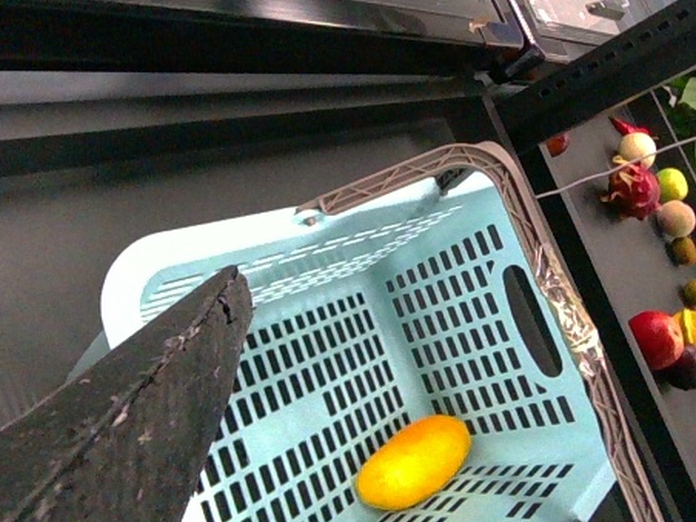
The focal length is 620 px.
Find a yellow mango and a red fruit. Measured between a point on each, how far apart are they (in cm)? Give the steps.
Yellow mango: at (425, 453), depth ≈ 56.2 cm
Red fruit: at (658, 334), depth ≈ 105.4 cm
Gap across the image ≈ 39.2 cm
Depth gap = 105.4 − 56.2 = 49.2 cm
Total distance = √(gap across the image² + depth gap²) = √(39.2² + 49.2²) = 62.9 cm
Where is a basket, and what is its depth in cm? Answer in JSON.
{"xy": [414, 296], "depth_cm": 64.4}
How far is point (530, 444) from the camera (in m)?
0.580
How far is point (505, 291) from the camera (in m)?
0.589
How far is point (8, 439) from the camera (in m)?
0.064
